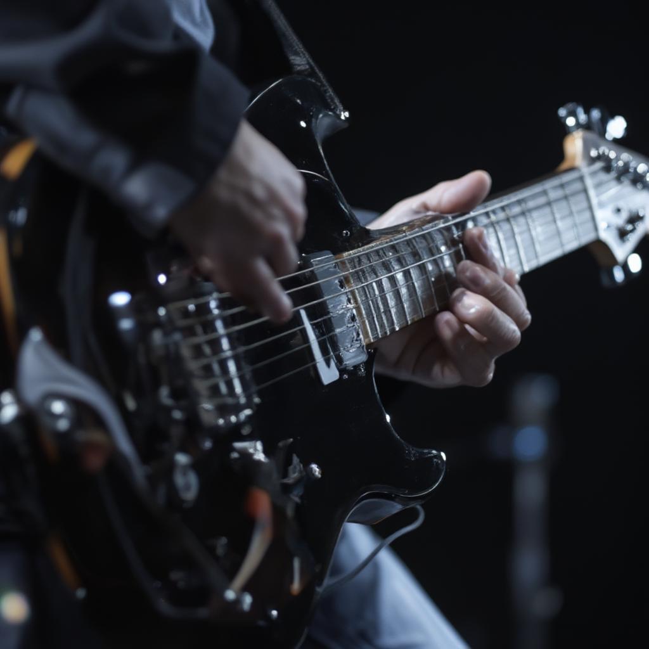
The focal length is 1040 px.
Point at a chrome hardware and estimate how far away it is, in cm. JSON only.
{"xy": [332, 321], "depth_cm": 61.5}
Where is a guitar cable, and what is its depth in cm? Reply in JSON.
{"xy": [374, 552], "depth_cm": 64.9}
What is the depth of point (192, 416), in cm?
51.8
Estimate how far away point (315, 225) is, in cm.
62.4
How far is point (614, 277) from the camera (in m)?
0.880
